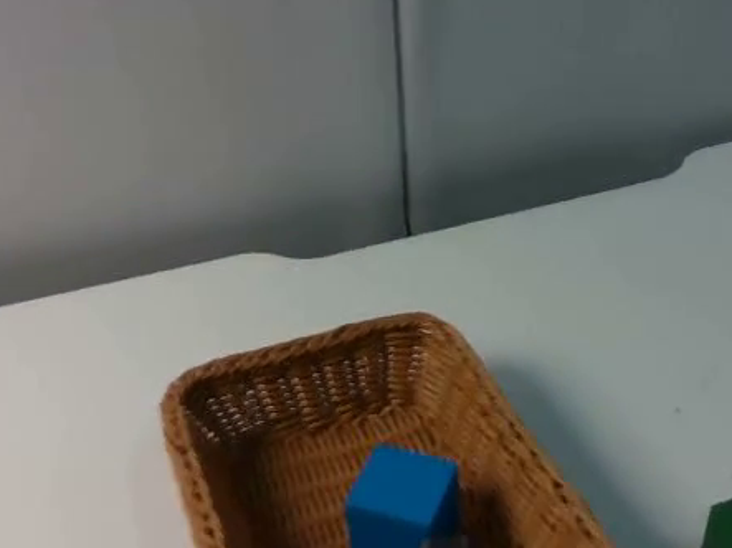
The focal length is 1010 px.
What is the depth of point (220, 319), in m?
0.80
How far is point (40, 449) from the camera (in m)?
0.69
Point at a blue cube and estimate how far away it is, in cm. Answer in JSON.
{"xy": [402, 502], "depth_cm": 55.8}
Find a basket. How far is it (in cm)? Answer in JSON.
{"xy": [275, 428], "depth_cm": 67.5}
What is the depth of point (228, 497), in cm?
61.8
